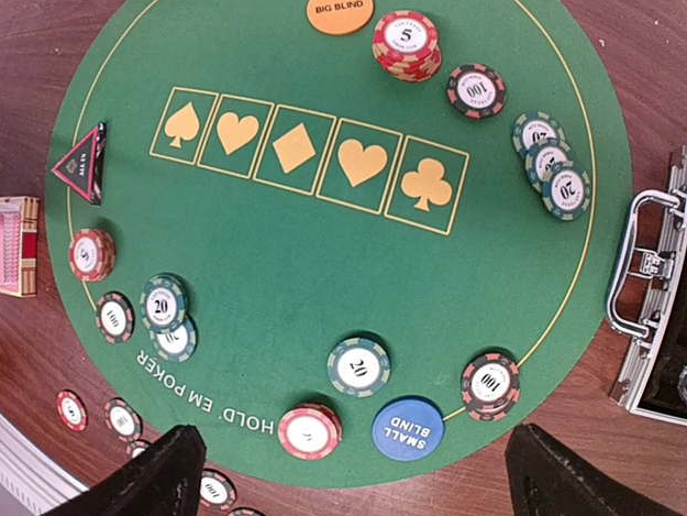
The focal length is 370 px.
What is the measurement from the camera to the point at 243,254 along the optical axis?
244 mm

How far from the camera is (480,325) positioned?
0.750 feet

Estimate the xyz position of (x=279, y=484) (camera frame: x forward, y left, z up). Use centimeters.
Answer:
(24.6, 4.9, -17.3)

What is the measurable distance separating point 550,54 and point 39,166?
45.3 cm

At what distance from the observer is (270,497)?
247 millimetres

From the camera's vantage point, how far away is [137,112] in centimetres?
25.1

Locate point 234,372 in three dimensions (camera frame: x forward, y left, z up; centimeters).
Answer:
(24.6, 7.6, -8.0)

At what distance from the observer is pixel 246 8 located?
0.793 ft

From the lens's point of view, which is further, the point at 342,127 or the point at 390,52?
the point at 342,127

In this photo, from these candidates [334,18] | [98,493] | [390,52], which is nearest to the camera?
[98,493]

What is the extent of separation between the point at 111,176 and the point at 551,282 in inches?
13.25

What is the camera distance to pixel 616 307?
220 millimetres

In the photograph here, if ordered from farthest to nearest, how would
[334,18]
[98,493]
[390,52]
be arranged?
[334,18] > [390,52] > [98,493]

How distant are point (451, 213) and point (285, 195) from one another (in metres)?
0.11

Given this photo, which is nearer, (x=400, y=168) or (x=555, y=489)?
(x=555, y=489)

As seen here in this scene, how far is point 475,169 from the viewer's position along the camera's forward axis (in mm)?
228

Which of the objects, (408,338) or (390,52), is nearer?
(390,52)

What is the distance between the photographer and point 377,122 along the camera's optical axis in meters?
0.23

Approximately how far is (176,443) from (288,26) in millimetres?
269

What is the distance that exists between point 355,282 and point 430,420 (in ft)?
0.35

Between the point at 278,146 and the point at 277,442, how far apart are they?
0.21m

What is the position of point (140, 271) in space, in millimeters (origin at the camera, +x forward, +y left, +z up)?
(252, 153, -10)

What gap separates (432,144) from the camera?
0.23 m
